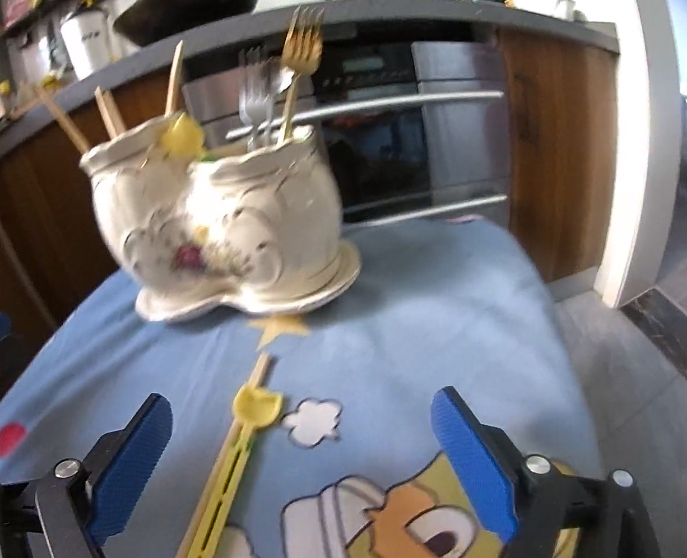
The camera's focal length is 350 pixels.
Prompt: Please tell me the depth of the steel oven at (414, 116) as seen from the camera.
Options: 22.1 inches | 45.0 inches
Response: 22.1 inches

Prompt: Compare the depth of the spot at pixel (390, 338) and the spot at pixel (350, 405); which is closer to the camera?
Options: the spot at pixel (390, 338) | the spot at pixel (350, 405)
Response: the spot at pixel (350, 405)

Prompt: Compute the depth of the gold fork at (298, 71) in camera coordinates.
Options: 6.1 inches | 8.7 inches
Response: 8.7 inches

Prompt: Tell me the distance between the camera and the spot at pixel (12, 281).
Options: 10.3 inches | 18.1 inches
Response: 18.1 inches

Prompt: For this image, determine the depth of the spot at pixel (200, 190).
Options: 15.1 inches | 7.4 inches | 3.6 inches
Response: 7.4 inches

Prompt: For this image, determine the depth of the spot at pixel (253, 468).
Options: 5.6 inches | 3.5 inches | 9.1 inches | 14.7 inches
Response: 5.6 inches

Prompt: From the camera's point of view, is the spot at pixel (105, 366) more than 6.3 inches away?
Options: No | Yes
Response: Yes

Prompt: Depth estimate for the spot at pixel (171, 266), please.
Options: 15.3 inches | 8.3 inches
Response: 8.3 inches

